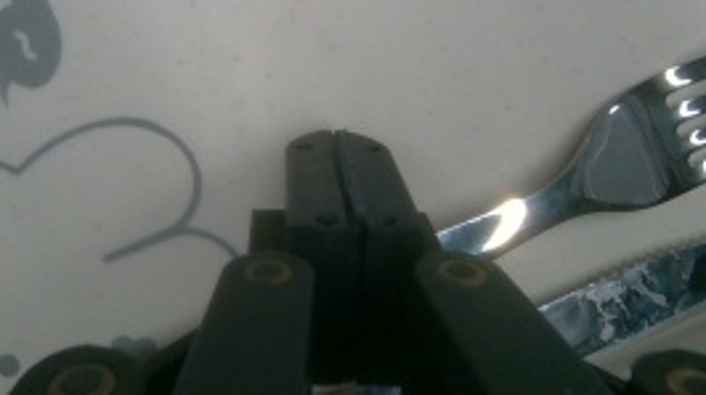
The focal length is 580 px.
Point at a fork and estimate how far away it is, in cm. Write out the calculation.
Position in the image: (630, 170)
Opposite edges: (626, 93), (668, 196)
Apparent size = sqrt((668 - 626)^2 + (196 - 93)^2) = 111 px
Real size ≈ 2.3 cm
Distance from the camera = focal length * real size / apparent size = 580 * 2.3 / 111 = 12.0 cm
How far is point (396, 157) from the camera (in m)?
0.112
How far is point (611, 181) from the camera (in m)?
0.114
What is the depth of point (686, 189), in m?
0.114
